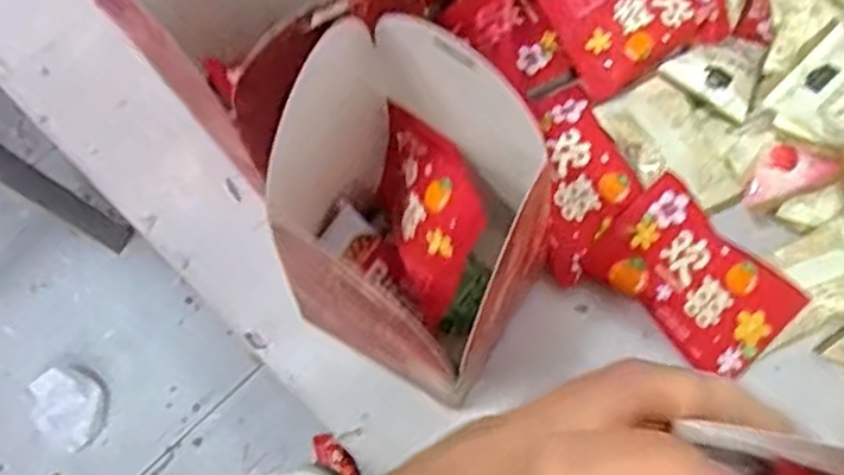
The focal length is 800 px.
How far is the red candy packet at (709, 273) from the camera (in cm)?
33.0
